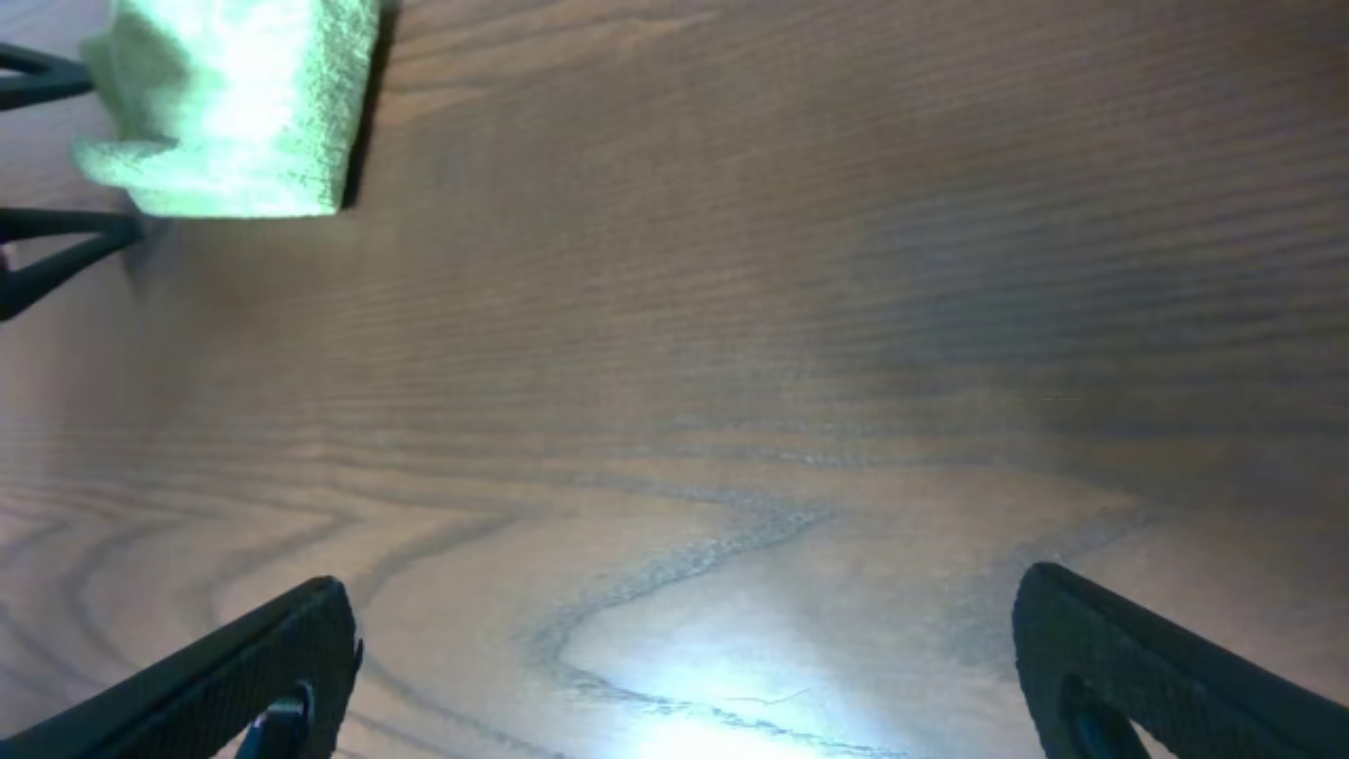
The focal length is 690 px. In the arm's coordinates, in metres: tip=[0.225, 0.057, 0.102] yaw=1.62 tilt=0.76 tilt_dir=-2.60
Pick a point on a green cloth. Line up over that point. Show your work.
Green cloth: at (226, 74)
Where the gripper would land: (835, 580)
Error right in the image ≈ -0.264 m
Error up in the image ≈ 0.221 m
Image right, in the arm's axes = (cos(yaw), sin(yaw)) = (cos(1.62), sin(1.62)) = (-0.049, 0.999)
Image up, in the arm's axes = (-sin(yaw), cos(yaw)) = (-0.999, -0.049)
Move = error right × image right + error up × image up = -0.264 × (-0.049, 0.999) + 0.221 × (-0.999, -0.049) = (-0.208, -0.275) m
New position = tip + move = (0.225, 0.057) + (-0.208, -0.275) = (0.017, -0.218) m
Distance to move = √((-0.208)² + (-0.275)²) = 0.345 m
Already lined up (within 0.02 m)? 0.345 ≥ 0.02, so no
